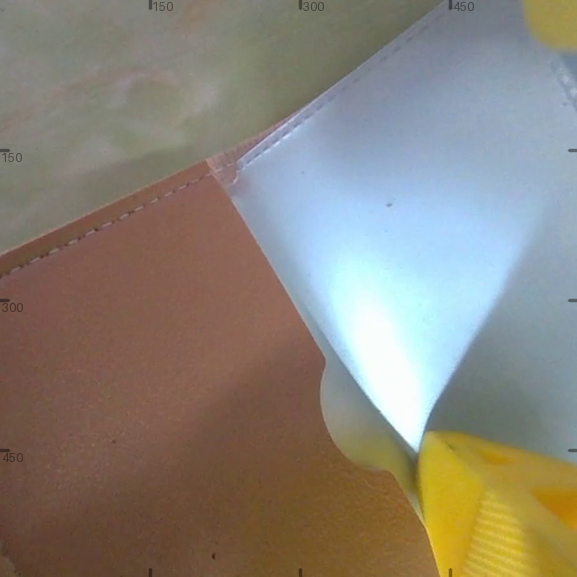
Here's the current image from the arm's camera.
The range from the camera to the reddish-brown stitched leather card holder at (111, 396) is 7.3 centimetres.
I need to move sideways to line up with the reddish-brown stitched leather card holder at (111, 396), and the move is 1.7 centimetres left.
